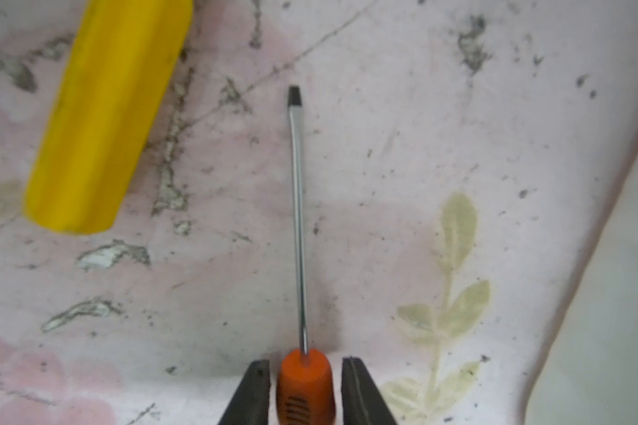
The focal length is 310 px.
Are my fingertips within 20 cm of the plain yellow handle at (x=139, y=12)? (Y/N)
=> Y
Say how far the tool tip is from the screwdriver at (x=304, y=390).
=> Approximately 12 mm.
